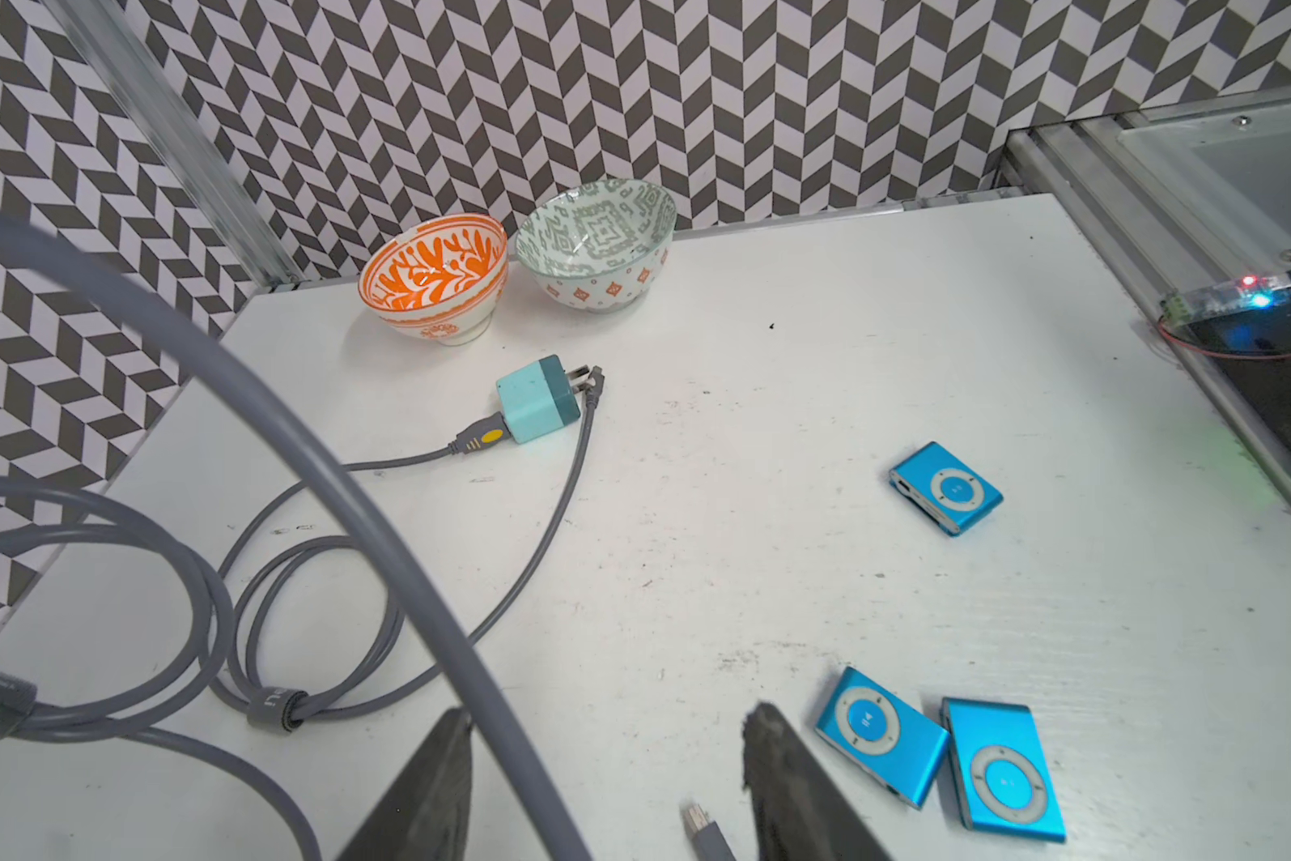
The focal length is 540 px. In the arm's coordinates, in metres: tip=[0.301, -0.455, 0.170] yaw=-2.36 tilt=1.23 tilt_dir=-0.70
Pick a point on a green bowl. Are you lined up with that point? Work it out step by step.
Green bowl: pixel (593, 243)
Spot straight below the gripper: (688, 848)
Error right in the image ~ -0.023 m
Error up in the image ~ 0.358 m
Image right, in the arm's axes = (cos(yaw), sin(yaw)) = (cos(-2.36), sin(-2.36)) = (-0.710, -0.704)
Image up, in the arm's axes = (-sin(yaw), cos(yaw)) = (0.704, -0.710)
Move = error right * image right + error up * image up = -0.023 * (-0.710, -0.704) + 0.358 * (0.704, -0.710) = (0.268, -0.238) m
New position = tip + move = (0.301, -0.455) + (0.268, -0.238) = (0.569, -0.693) m
Distance to move = sqrt(0.268**2 + (-0.238)**2) = 0.358 m
Lined up (within 0.02 m)? 0.358 >= 0.02, so no
